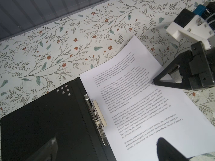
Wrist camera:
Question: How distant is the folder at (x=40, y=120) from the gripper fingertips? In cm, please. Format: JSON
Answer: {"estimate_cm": 27.7}

